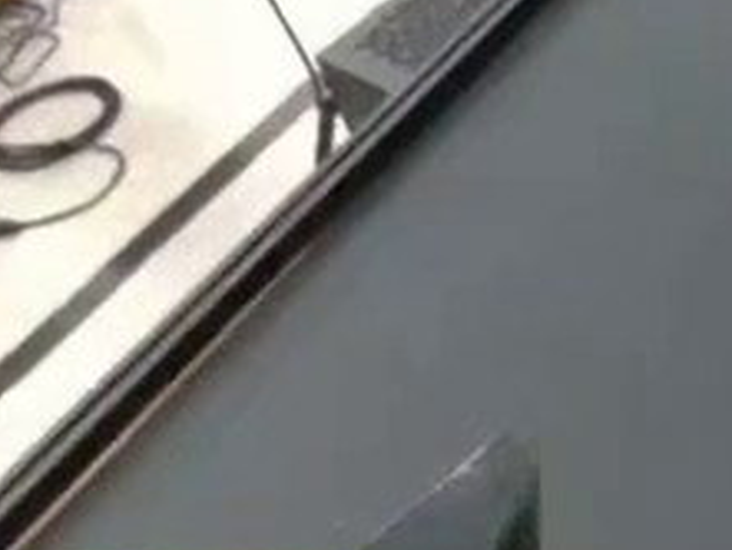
Query: Looking at this photo, what's the depth of the surface at (x=154, y=190)? Measure in m.
Result: 2.17 m
Query: Looking at this photo, what's the depth of the surface at (x=283, y=107)? Measure in m.
Result: 2.22 m
Query: Looking at this photo, what's the depth of the surface at (x=21, y=207)? Measure in m.
Result: 2.25 m
Query: Looking at this photo, what's the depth of the surface at (x=134, y=41)? Measure in m.
Result: 2.57 m
Query: Looking at this photo, what's the depth of the surface at (x=94, y=18)? Measure in m.
Result: 2.70 m
Query: Looking at this photo, what's the depth of the surface at (x=488, y=137)? Measure in m.
Result: 0.62 m
